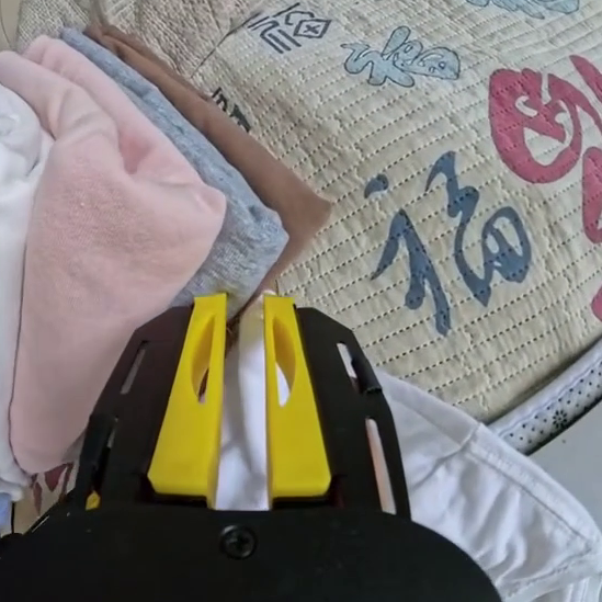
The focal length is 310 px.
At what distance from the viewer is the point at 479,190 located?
0.154m

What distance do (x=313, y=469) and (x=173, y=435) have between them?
3.3 centimetres

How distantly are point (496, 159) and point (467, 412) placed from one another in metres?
0.138

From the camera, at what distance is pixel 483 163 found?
15.4cm

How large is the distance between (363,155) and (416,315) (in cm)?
9.8

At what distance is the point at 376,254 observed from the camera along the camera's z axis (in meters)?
0.170

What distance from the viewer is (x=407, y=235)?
0.165 metres

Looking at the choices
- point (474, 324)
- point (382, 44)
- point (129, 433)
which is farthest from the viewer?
point (382, 44)

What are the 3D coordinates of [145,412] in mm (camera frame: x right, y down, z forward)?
(-38, 28, 66)

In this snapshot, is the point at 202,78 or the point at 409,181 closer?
the point at 409,181

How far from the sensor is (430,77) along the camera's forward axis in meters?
0.169

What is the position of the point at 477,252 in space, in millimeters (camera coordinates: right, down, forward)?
(95, -25, 152)

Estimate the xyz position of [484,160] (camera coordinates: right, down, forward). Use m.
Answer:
(0.109, -0.079, 0.154)

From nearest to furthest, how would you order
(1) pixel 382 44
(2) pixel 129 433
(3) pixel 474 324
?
1. (2) pixel 129 433
2. (3) pixel 474 324
3. (1) pixel 382 44

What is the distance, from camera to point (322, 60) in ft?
0.623

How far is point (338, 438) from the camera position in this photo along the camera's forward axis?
0.070m

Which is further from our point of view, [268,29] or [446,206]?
[268,29]

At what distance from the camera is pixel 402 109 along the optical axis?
170 mm

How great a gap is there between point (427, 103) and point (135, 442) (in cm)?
22.4

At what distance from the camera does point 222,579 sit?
3.7cm

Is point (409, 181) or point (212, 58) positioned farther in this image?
point (212, 58)

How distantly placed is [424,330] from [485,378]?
4.1cm

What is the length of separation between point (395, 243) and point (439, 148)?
0.065m
